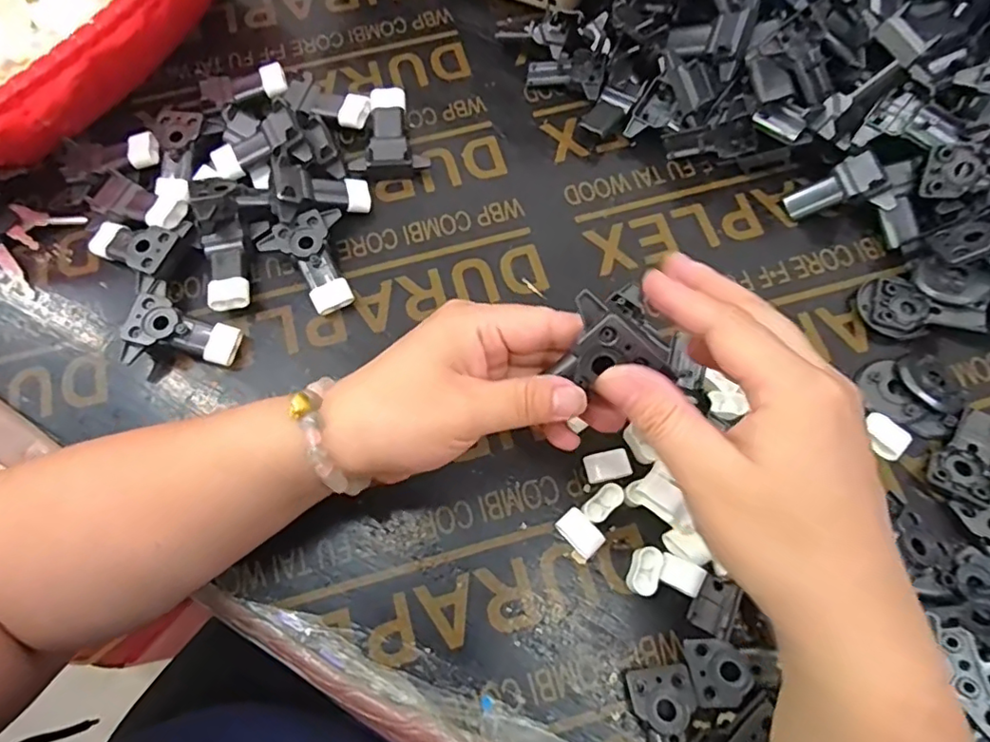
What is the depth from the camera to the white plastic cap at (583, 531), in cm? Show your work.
Edges: (564, 514), (596, 552)
Actual span across the line of sight ≈ 2.9 cm
Span in pixels = √((596 − 564)² + (552 − 514)²) = 50 px
Focal length ≈ 570 px
Distance from the camera = focal length × actual span / span in pixels = 570 × 2.9 / 50 = 33.1 cm
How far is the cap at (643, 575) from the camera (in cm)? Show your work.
Edges: (653, 546), (641, 596)
Actual span across the line of sight ≈ 2.9 cm
Span in pixels = √((653 − 641)² + (596 − 546)²) = 51 px
Distance from the camera = focal length × actual span / span in pixels = 570 × 2.9 / 51 = 32.4 cm
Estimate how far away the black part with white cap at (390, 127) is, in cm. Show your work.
Edges: (390, 87), (390, 178)
Actual span across the line of sight ≈ 6.8 cm
Span in pixels = 178 − 87 = 91 px
Distance from the camera = focal length × actual span / span in pixels = 570 × 6.8 / 91 = 42.6 cm
